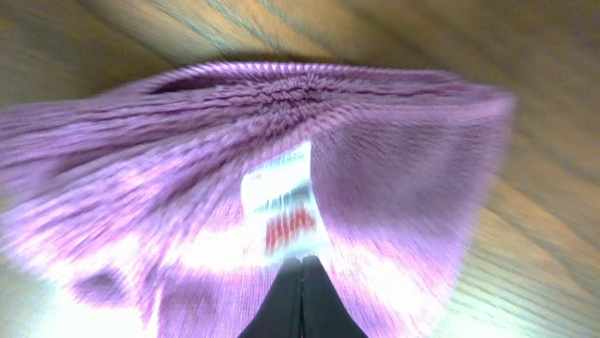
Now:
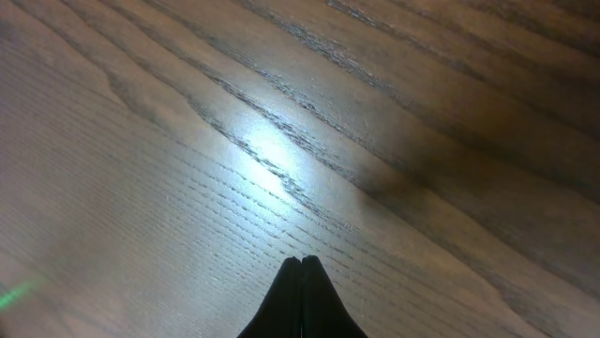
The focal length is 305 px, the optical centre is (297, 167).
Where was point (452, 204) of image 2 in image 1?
[537, 208]
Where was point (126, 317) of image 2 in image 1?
out of view
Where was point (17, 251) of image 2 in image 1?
out of view
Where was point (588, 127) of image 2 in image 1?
out of view
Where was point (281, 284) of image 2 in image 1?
on the gripper
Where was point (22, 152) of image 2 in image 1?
hidden
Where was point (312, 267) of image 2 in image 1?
on the gripper
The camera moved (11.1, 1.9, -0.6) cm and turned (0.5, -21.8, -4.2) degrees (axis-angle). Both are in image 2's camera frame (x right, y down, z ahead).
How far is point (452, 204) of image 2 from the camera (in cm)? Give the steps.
Match in image 1: (537, 208)
Lens distortion: small
Corrected for the turn = (537, 208) rotated by (-0.5, 21.8, 4.2) degrees = (819, 268)
Disparity in x = 819 - 452 = 367 px
Pixels from centre = 819 - 297 = 522 px
Depth = (focal length × move right - pixels from centre × move ahead) / disparity = (305 × 11.1 - 522 × (-0.6)) / 367 = (3385.5 - (-313.2)) / 367 = 3698.7 / 367 = 10.1 cm
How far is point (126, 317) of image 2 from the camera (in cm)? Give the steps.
Match in image 1: out of view, so can't triangulate
Estimated depth ≈ 21.5 cm
